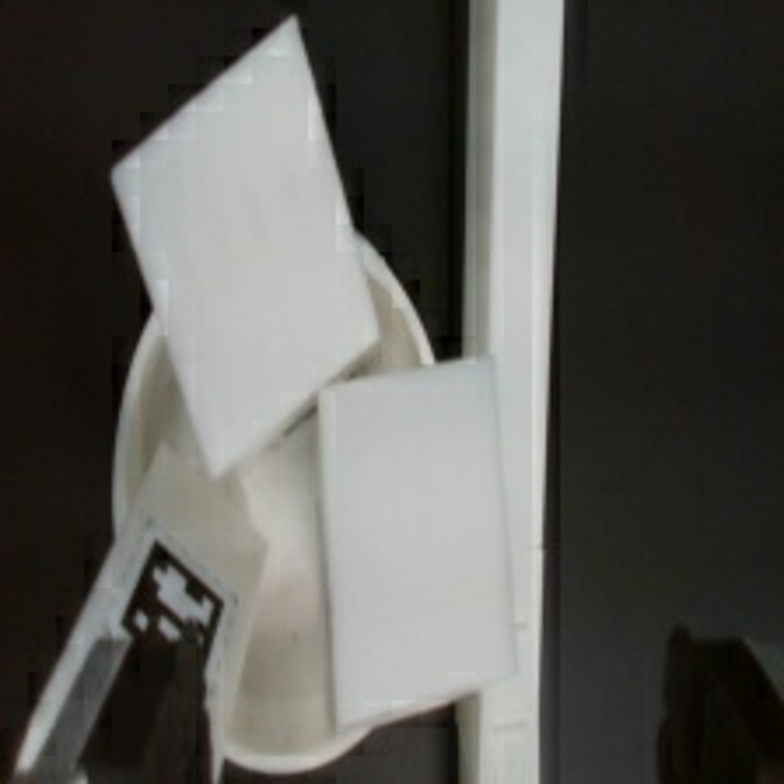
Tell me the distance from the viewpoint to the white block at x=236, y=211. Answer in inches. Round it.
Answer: 4 in
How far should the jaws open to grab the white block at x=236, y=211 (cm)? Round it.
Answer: 4 cm
